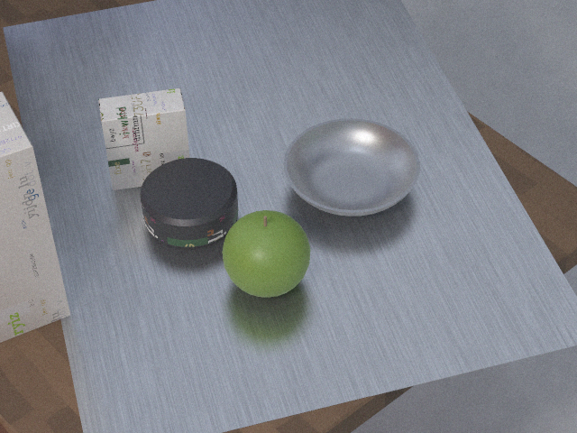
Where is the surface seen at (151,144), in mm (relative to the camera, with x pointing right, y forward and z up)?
(-122, 1068, 64)

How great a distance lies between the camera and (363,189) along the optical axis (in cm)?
109.1

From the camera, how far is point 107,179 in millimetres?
1110

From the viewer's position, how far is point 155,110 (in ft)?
3.43

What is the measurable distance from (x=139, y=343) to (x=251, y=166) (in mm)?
224

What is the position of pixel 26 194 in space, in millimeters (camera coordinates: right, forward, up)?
(-193, 887, 16)

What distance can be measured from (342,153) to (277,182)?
69 millimetres

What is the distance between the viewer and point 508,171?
111.2 centimetres

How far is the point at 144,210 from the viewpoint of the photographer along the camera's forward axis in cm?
104.2

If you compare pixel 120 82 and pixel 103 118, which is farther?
pixel 120 82

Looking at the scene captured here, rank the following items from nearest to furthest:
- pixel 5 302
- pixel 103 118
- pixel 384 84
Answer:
pixel 5 302, pixel 103 118, pixel 384 84

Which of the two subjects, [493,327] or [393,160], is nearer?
[493,327]

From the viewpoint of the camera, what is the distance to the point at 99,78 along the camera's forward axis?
1.21 meters

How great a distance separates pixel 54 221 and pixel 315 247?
235mm

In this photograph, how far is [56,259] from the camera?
0.95 meters

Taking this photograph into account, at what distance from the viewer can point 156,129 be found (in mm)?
1056

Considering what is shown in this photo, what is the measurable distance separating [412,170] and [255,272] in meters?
0.20
